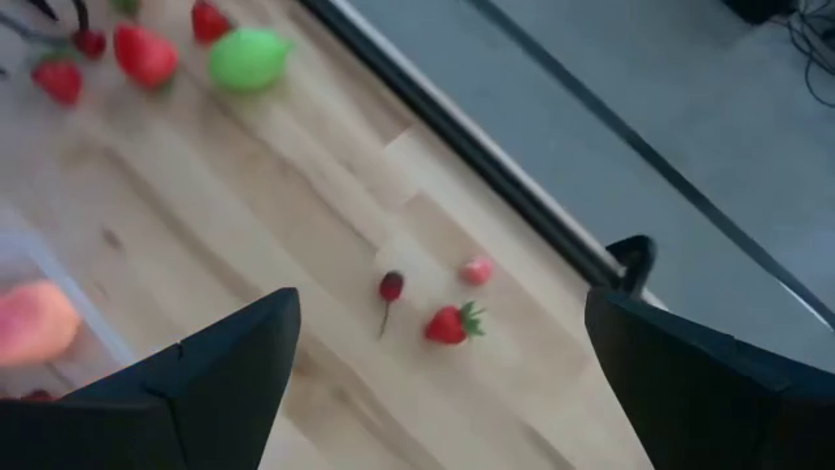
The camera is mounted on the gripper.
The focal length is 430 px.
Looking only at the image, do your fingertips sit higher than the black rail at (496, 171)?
No.

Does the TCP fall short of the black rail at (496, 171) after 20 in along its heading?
no

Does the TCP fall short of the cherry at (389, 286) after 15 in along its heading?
no

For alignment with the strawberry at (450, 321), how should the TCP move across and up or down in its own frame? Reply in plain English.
The in-plane displacement from the gripper axis to the strawberry at (450, 321) amounts to 1.7 cm to the right and 13.4 cm down.

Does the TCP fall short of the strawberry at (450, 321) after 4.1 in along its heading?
yes

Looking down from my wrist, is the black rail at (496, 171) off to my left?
no

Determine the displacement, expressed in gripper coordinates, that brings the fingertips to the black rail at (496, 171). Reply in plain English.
In the end effector's own frame, reaching the black rail at (496, 171) takes a move of 6.7 cm to the right, 3.4 cm down and 31.7 cm forward.

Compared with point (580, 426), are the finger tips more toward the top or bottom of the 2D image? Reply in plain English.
The finger tips are nearer the top of the 2D image than point (580, 426).

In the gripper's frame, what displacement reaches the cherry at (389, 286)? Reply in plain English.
The hand-frame displacement from the fingertips to the cherry at (389, 286) is 3.3 cm to the left, 11.0 cm down and 22.2 cm forward.

